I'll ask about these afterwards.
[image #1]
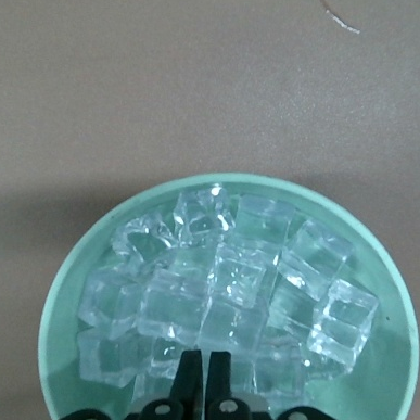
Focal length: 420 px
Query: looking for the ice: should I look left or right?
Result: right
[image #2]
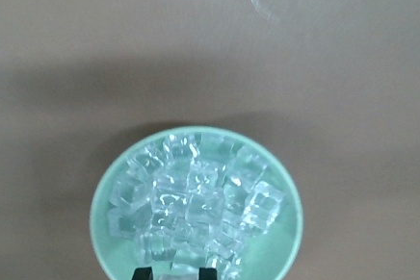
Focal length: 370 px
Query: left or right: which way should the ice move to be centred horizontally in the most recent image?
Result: right
